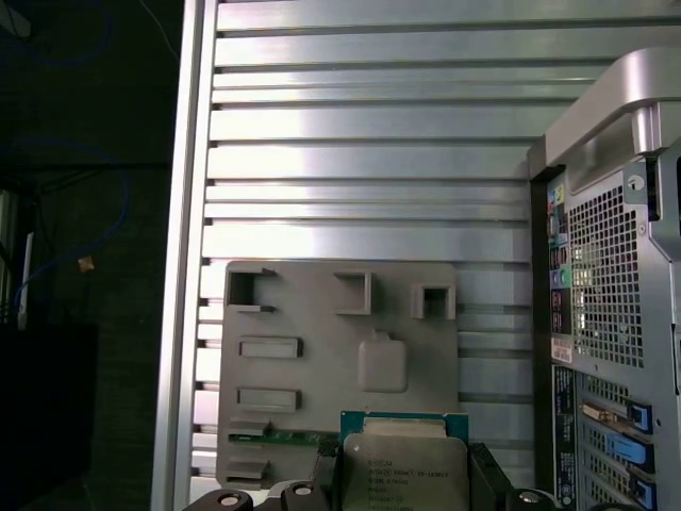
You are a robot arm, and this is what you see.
Range to the grey tray near x=341, y=318?
[a] 39 cm
[b] 19 cm
[c] 5 cm
[d] 10 cm

a

Check: the cpu near x=404, y=468 nearer than 18 cm to camera?
[a] Yes
[b] No

a

What distance separates the spot at pixel x=387, y=192 from the camera?
[a] 62 cm
[b] 41 cm
[c] 93 cm

b

Say the depth of the spot at pixel x=94, y=208.
[a] 228 cm
[b] 133 cm
[c] 78 cm

b

Tell me if the spot at pixel x=585, y=114 is beyond 40 cm from the camera.
[a] Yes
[b] No

b

need distance the cpu near x=404, y=468 to the spot at pixel x=339, y=78
[a] 22 cm
[b] 38 cm

b

Which is nearer in depth, the spot at pixel x=521, y=360 or the spot at pixel x=123, y=351?
[a] the spot at pixel x=521, y=360
[b] the spot at pixel x=123, y=351

a

